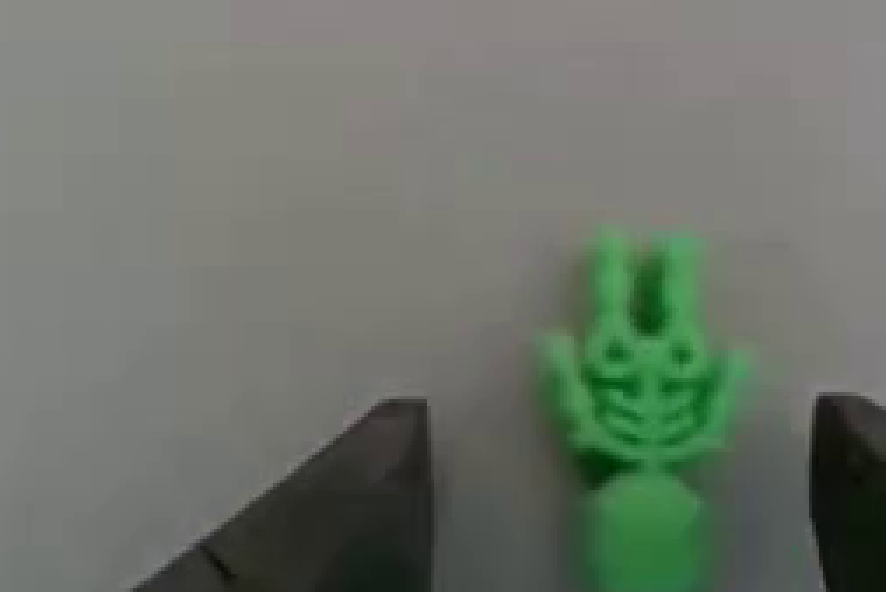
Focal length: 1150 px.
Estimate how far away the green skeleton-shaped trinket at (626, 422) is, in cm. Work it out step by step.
Physical span ≈ 1.7 cm
Edges: (555, 422), (733, 422)
Span in the image = 733 − 555 = 178 px
Distance = focal length × physical span / span in the image = 1150 × 1.7 / 178 = 11.0 cm
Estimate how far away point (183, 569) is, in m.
0.072
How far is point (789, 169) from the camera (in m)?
0.124
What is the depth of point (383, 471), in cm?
8.8
